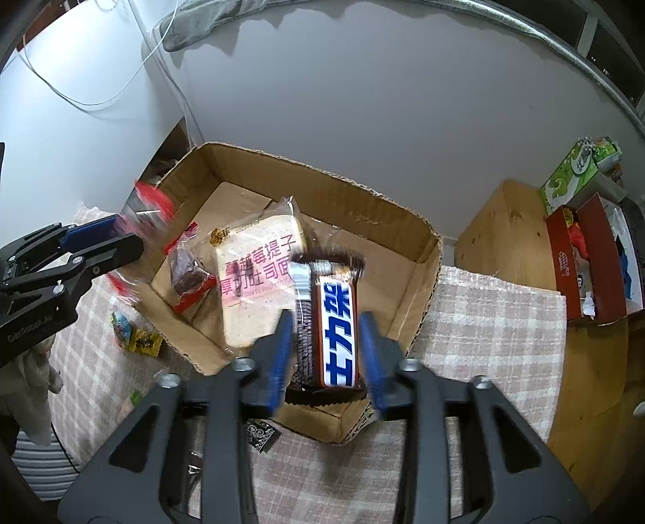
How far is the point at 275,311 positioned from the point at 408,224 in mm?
119

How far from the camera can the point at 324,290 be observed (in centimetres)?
11.0

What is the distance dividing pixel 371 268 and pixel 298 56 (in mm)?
474

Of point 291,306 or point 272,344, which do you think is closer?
point 272,344

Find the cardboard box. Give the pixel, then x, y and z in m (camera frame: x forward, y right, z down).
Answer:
(419, 257), at (0.206, 0.084, 0.003)

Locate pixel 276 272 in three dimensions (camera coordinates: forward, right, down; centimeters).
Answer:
(17.9, -3.5, 1.3)

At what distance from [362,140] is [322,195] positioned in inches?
18.05

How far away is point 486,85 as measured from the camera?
33.8 centimetres

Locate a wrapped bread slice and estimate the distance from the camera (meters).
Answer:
(257, 273), 0.181 meters

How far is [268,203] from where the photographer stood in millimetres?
253

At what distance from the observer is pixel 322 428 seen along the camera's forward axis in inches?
5.35

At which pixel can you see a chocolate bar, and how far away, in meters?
(336, 330), 0.104 meters

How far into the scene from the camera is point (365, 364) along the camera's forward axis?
0.280ft

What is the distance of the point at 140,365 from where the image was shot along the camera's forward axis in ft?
0.65

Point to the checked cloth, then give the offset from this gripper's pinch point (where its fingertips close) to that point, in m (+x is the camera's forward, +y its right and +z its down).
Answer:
(492, 315), offset (0.066, 0.161, 0.022)

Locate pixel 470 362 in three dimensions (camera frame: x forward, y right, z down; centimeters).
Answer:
(18.1, 13.2, 9.8)

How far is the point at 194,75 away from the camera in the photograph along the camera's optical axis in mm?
449

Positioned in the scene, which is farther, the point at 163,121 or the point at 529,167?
the point at 163,121

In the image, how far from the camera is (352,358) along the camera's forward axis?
102mm

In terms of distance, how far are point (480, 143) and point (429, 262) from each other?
0.51 m

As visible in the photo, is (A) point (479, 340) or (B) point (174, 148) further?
(B) point (174, 148)
